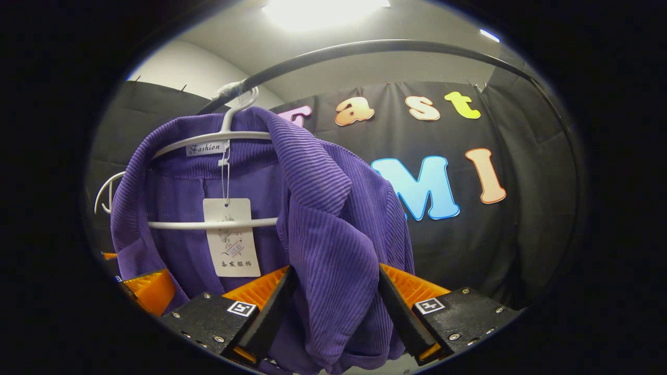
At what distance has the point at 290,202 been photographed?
0.127m

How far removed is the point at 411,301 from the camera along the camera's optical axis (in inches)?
2.87

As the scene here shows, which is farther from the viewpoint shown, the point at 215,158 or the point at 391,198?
the point at 391,198

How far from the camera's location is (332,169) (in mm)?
131

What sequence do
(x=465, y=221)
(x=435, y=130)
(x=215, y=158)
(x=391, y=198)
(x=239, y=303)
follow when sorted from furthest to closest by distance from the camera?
(x=435, y=130) → (x=465, y=221) → (x=391, y=198) → (x=215, y=158) → (x=239, y=303)

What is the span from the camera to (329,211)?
11.5 centimetres

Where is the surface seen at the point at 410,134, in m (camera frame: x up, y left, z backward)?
(0.310, -0.364, -0.694)

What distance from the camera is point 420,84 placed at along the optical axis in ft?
2.508

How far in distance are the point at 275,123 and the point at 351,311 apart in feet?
0.611

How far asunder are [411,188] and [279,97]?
2.612 m

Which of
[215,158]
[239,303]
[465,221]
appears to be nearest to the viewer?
[239,303]

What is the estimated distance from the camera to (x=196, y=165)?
0.126 m

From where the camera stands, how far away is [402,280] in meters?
0.104

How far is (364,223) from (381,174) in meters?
0.584

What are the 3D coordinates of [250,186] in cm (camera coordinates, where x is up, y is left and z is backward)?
(0.5, 8.3, -15.0)

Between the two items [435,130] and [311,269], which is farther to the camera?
[435,130]

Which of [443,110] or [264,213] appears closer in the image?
[264,213]

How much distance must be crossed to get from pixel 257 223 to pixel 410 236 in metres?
0.576

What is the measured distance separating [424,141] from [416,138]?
43 mm

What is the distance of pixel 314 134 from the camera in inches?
34.73

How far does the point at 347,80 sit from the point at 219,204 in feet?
8.285

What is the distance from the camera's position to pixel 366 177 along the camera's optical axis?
0.166 m

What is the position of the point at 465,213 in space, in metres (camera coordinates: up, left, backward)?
(-0.102, -0.525, -0.511)
